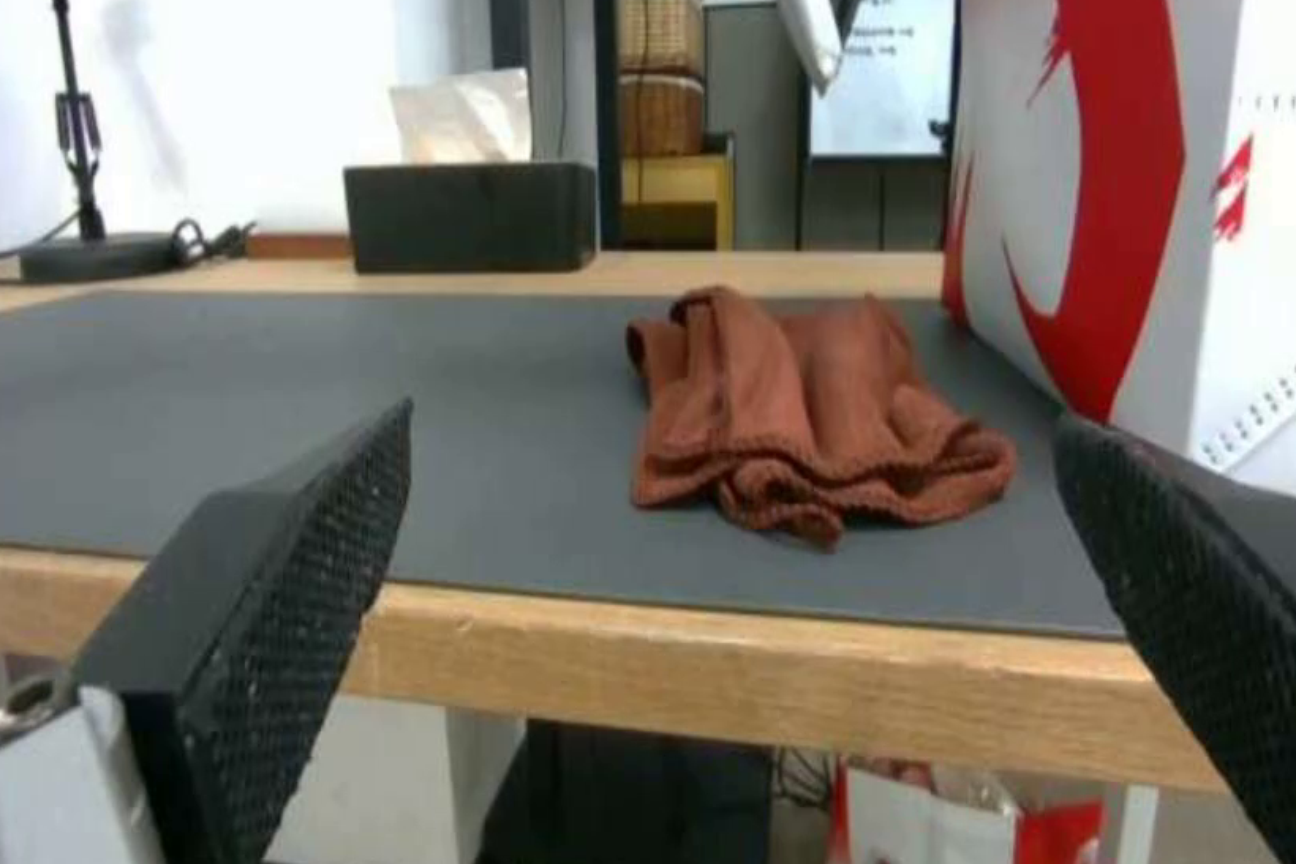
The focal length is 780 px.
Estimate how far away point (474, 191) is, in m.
0.75
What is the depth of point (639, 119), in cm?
229.9
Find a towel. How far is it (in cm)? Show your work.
Position in the image: (802, 419)
Edges: (650, 410), (986, 429)
Apparent span = sqrt((986 - 650)^2 + (429 - 410)^2) = 337 px
Actual span: about 12.8 cm
Depth = focal length * actual span / apparent span = 780 * 12.8 / 337 = 29.6 cm
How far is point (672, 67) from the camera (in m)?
2.30
